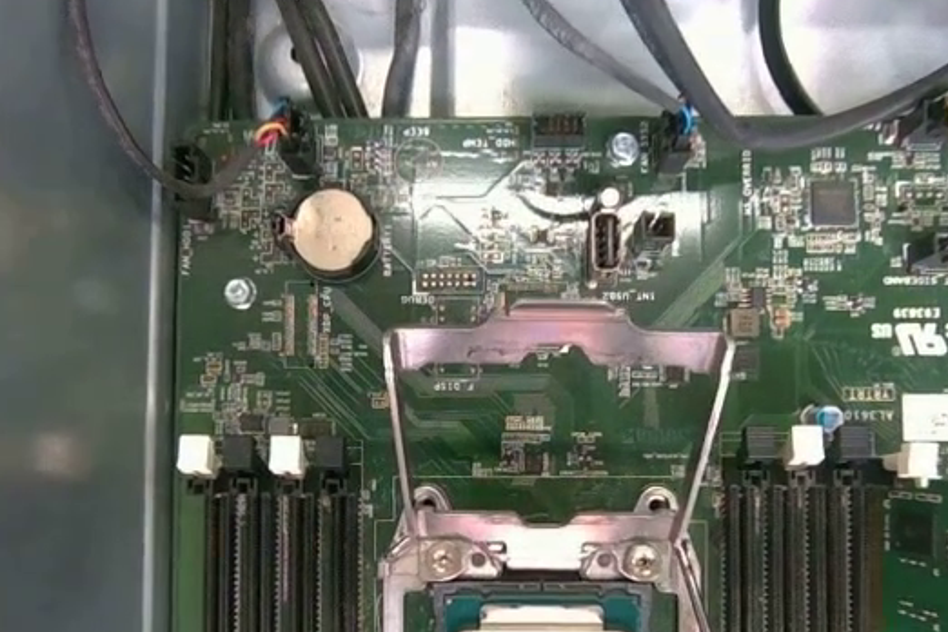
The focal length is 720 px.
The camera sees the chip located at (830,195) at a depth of 18cm.
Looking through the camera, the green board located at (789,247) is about 18cm away.
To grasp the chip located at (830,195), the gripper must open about 1cm.
